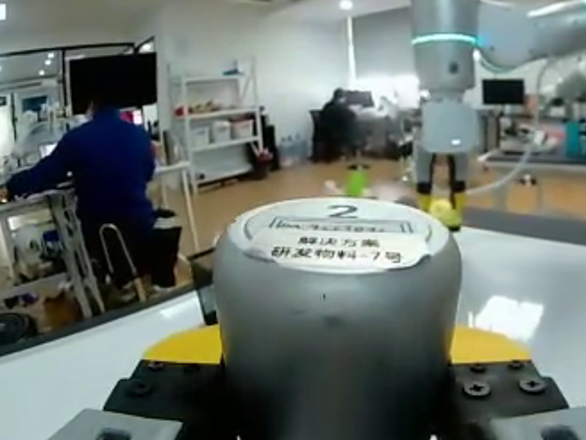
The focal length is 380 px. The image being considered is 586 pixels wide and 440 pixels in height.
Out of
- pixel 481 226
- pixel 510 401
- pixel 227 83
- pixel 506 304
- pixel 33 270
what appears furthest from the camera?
pixel 227 83

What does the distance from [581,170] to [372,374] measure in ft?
5.257

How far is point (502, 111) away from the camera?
13.713 ft

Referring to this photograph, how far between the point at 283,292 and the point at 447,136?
51.2 cm

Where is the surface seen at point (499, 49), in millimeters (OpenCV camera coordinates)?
(305, -250, 461)

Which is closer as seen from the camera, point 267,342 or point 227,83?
point 267,342

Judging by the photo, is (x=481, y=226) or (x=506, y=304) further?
(x=481, y=226)

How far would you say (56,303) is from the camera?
5.652ft

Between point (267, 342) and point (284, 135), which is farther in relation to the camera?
point (284, 135)

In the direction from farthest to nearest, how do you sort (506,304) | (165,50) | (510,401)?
(165,50)
(506,304)
(510,401)

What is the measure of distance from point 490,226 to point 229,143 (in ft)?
15.383

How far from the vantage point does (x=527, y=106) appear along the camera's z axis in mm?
3956

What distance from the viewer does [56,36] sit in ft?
14.834

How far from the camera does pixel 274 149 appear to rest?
18.260 feet

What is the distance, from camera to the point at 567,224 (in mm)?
636

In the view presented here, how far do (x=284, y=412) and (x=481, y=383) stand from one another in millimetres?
45

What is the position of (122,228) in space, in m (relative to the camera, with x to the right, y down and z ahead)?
(-0.799, 0.059, 1.648)

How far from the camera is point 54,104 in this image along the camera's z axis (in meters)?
2.555

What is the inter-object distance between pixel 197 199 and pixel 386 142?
113.47 inches

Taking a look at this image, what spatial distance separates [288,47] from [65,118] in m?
3.766

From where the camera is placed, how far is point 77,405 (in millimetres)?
336

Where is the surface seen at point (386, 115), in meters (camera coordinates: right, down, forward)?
(1.384, -1.544, 5.343)

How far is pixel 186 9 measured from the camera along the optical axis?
178.10 inches
